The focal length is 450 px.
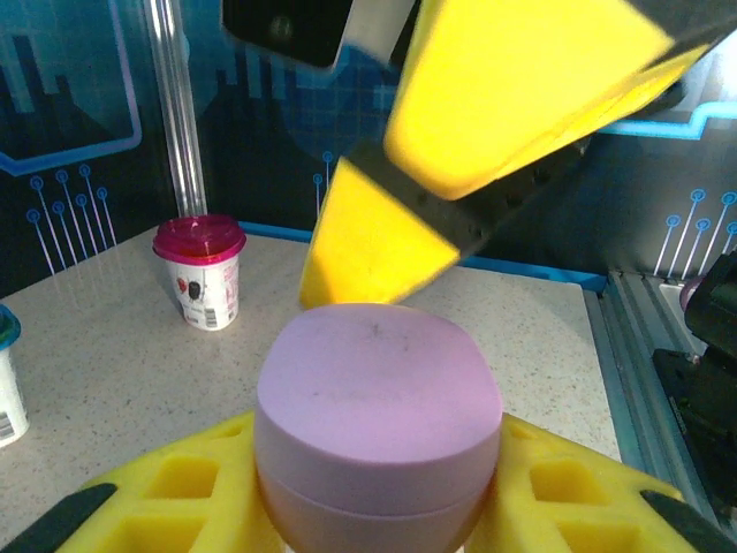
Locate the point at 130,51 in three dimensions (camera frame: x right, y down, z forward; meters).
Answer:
(-0.366, -0.345, 0.682)

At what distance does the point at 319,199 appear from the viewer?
2.542 feet

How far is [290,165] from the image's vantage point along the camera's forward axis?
764 mm

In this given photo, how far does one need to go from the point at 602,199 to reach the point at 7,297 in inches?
31.62

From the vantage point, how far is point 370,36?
0.14 m

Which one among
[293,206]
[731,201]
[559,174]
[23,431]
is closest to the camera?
[559,174]

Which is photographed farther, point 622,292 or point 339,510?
point 622,292

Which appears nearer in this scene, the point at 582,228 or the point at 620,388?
the point at 620,388

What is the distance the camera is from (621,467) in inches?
2.59

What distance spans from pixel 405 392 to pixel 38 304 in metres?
0.64

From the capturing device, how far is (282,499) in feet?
0.20

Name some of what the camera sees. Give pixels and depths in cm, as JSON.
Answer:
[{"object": "lilac case", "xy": [378, 403], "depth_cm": 6.1}]

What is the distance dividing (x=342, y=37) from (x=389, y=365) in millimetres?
125

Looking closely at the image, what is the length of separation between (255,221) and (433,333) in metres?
0.80

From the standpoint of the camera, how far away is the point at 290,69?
69.5 centimetres

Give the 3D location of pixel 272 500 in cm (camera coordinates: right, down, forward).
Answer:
(-1.4, 3.2, 6.3)

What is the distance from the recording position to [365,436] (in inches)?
2.22

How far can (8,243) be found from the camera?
1.828 ft
